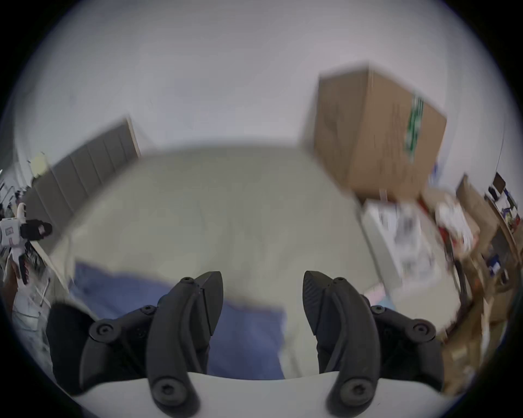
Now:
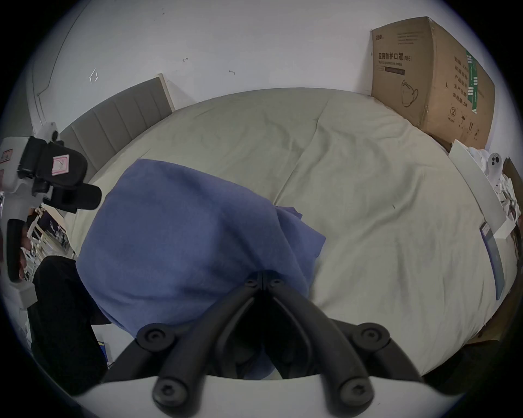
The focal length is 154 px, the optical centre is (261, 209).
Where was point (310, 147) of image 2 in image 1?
[216, 246]
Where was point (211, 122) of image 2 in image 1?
[162, 200]
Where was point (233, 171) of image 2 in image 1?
[171, 263]
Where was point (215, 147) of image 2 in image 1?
[162, 236]
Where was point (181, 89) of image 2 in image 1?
[146, 135]
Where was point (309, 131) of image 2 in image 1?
[221, 228]
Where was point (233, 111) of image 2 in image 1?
[180, 186]
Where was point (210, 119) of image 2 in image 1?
[162, 195]
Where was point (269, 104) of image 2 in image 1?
[208, 183]
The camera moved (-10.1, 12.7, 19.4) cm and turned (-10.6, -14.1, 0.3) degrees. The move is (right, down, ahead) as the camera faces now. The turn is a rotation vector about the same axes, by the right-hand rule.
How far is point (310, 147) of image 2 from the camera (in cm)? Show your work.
Match in image 1: (216, 246)
Lens distortion: too large to triangulate
Estimated depth ≈ 23.6 cm
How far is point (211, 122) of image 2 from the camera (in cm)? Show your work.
Match in image 1: (162, 200)
Lens distortion: too large to triangulate
Estimated depth ≈ 41.5 cm
